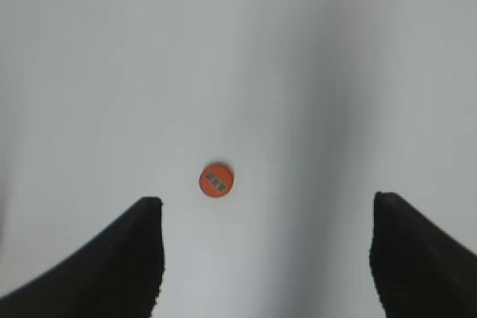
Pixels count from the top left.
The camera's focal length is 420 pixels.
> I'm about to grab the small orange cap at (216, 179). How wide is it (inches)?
Roughly 1.1 in
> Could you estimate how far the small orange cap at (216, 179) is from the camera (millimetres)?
Roughly 355 mm
